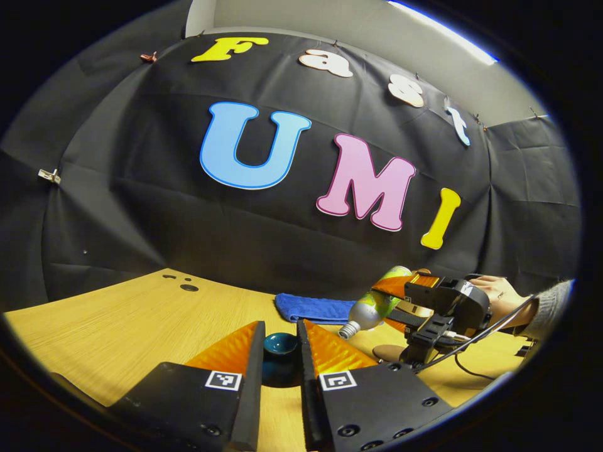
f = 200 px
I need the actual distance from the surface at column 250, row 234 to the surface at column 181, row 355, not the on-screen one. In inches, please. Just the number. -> 18.3
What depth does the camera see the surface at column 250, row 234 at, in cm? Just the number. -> 62.0
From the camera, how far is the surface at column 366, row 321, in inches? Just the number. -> 10.8
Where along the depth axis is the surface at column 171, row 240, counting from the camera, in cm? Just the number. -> 56.5
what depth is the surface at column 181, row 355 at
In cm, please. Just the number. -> 18.9
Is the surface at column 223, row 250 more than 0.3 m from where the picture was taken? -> Yes
